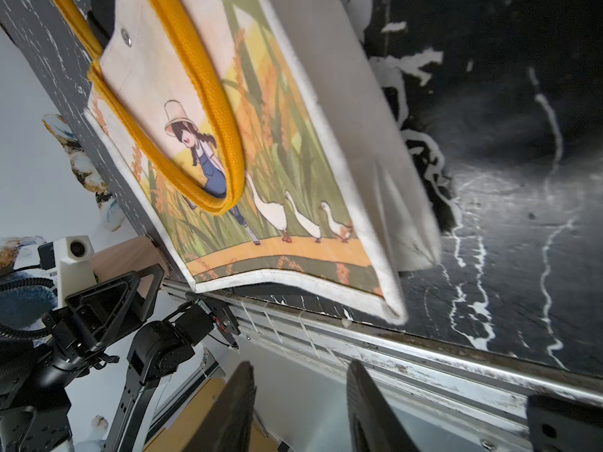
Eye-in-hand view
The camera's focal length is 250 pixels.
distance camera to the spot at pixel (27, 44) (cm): 49.2
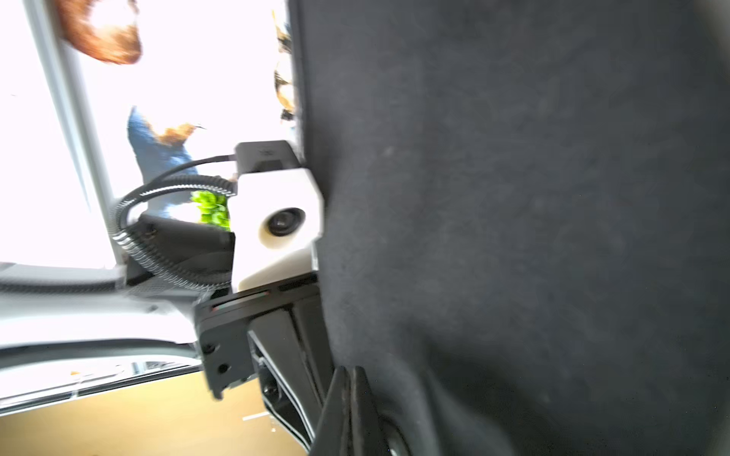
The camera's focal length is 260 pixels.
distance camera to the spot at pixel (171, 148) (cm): 54.5
